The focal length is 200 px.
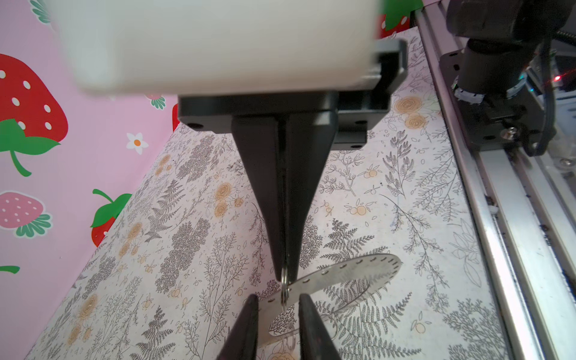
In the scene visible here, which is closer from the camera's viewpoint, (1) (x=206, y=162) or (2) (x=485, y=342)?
(2) (x=485, y=342)

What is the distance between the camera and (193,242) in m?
0.360

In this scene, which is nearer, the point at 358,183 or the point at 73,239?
the point at 358,183

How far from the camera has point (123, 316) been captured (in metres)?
0.336

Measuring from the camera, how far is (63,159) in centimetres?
47.2

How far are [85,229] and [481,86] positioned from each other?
806mm

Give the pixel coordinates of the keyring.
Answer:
(358, 269)

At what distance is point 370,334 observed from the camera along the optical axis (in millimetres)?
195

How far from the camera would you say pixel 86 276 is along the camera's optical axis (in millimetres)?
444

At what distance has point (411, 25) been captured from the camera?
1.560ft

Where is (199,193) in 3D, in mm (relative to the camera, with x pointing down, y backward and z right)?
(9, -434, -172)

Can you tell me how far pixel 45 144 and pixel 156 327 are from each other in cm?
46.7

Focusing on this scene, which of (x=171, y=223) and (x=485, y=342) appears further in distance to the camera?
(x=171, y=223)

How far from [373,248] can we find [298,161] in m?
0.195

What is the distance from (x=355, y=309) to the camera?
0.691ft

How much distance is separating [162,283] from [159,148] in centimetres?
47.8

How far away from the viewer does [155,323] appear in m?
0.303

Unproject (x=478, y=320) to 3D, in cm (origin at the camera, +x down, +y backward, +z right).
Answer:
(10.5, -17.1, 17.1)
